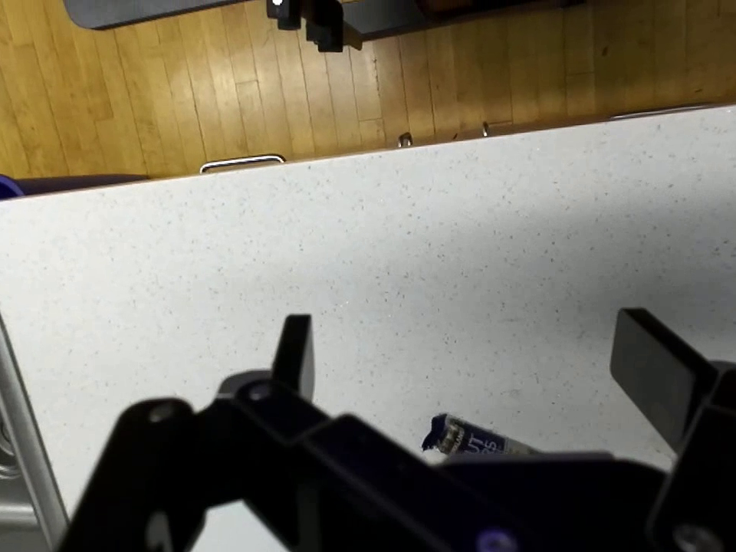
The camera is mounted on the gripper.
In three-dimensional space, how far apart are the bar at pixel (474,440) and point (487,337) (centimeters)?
10.6 cm

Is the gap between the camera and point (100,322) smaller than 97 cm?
yes

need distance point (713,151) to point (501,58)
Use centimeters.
90.7 cm

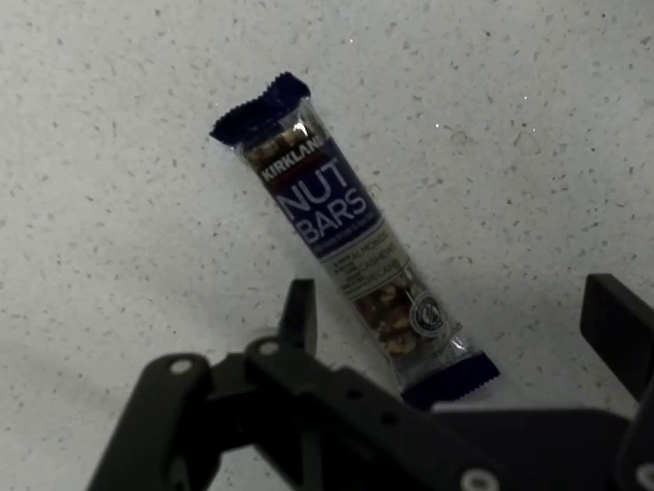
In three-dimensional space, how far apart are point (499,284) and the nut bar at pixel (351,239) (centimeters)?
7.8 cm

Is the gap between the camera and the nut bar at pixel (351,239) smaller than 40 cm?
yes

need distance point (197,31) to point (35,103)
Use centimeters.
8.3 cm

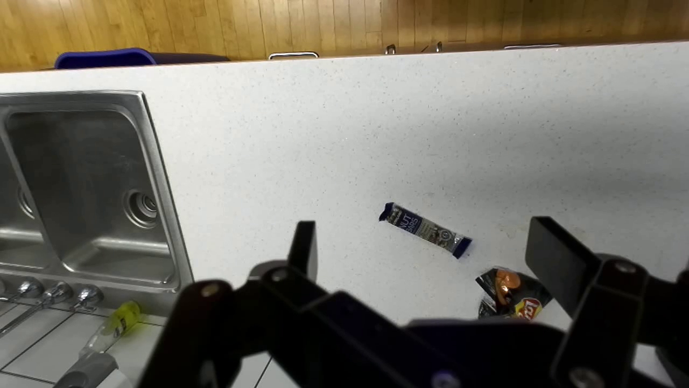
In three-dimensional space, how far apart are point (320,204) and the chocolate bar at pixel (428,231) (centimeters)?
20.9 cm

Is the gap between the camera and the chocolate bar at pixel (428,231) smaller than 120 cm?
yes

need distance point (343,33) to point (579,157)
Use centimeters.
127.8 cm

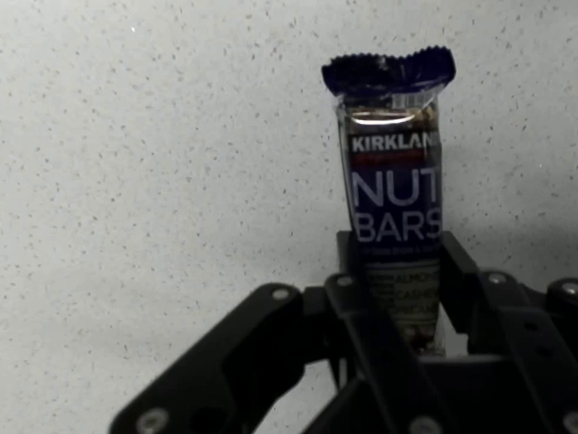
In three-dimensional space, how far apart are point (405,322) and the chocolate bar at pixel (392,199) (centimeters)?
4.7 cm

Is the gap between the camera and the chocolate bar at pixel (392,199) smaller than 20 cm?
yes

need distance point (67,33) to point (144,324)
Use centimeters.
20.9 cm

